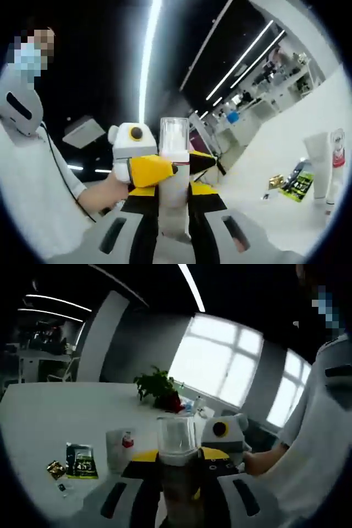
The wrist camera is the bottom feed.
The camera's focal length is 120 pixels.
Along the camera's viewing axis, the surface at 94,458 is 30 centimeters out.
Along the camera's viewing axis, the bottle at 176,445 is 9 centimeters out.
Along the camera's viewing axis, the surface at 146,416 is 83 centimeters out.
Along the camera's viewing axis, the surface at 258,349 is 195 centimeters out.
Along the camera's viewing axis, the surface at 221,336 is 222 centimeters out.
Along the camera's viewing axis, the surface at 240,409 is 216 centimeters out.
